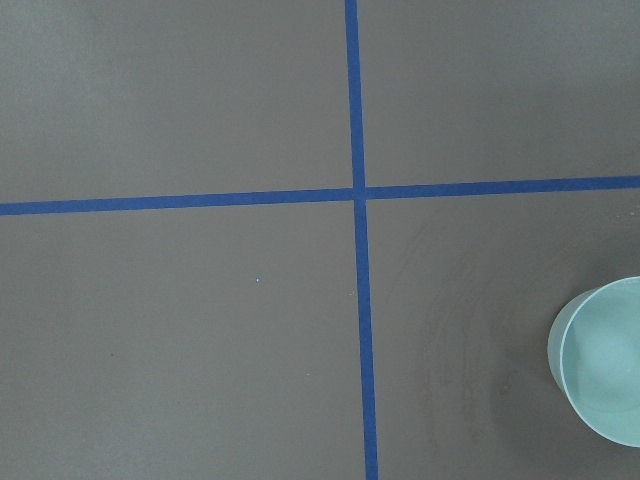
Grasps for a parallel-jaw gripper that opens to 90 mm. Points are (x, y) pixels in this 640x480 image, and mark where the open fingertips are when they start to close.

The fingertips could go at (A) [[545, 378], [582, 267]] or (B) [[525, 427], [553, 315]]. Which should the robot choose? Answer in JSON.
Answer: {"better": "A", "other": "finger_hits_object"}

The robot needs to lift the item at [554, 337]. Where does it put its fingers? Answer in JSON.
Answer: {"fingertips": [[537, 321], [574, 331]]}

